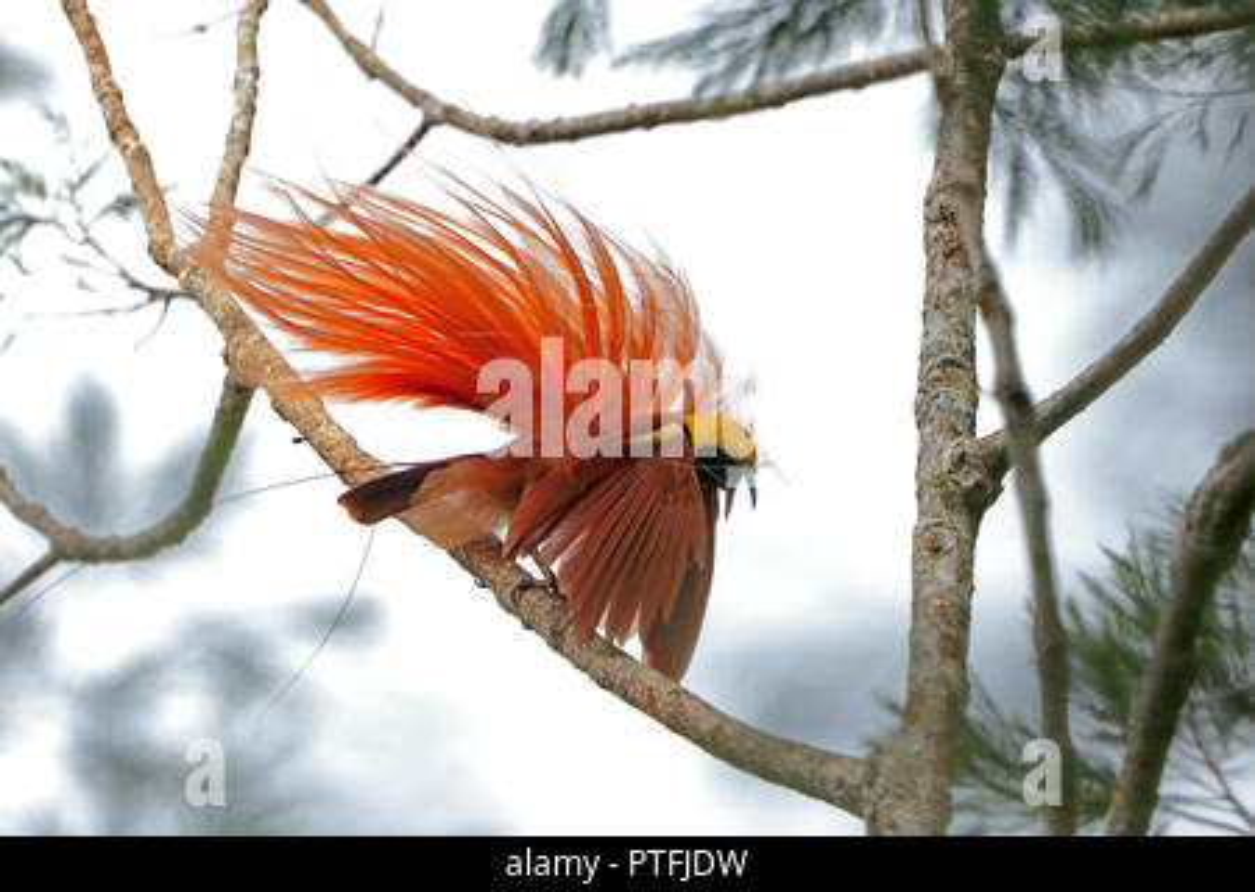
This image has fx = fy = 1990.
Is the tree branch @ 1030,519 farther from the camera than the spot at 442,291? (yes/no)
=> no
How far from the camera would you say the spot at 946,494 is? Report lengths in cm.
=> 183.2
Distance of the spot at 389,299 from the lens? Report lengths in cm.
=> 230.2
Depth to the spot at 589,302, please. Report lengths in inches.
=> 90.4
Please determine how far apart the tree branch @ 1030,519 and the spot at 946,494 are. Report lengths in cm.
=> 28.3
